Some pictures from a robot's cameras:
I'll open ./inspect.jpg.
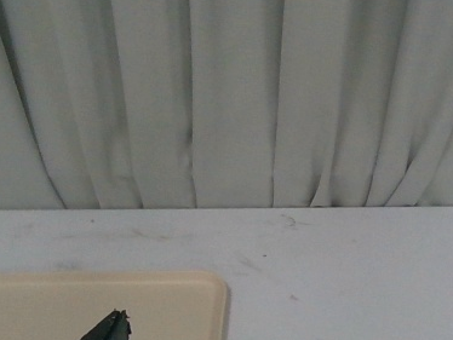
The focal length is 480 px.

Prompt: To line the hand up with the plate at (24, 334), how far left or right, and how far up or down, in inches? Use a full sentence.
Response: Centering the claw on the plate at (24, 334) means moving it 9.3 inches left and 10.2 inches down.

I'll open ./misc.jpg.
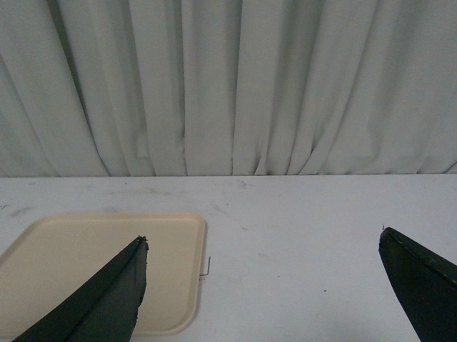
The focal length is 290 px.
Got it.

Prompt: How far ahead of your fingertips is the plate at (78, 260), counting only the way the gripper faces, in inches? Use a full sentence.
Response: In the pointing direction, the distance still to close between the jaws and the plate at (78, 260) is 9.0 inches.

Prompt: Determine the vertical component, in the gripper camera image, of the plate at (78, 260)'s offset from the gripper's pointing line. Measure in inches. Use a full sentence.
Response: The end-effector-frame vertical offset from the gripper line to the plate at (78, 260) comes out to 10.2 inches down.

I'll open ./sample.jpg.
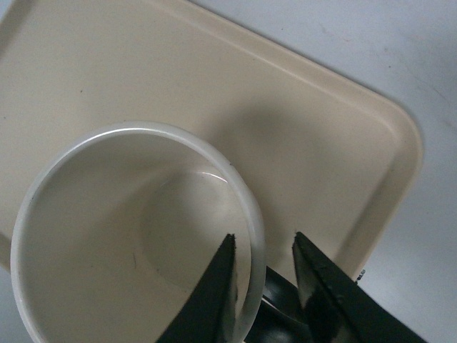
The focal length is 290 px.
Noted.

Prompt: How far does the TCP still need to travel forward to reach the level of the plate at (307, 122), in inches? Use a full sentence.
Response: In the pointing direction, the distance still to close between the jaws and the plate at (307, 122) is 3.8 inches.

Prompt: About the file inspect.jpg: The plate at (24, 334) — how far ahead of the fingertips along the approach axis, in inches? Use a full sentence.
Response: The fingertips would draw even with the plate at (24, 334) after a forward move of 9.9 inches.

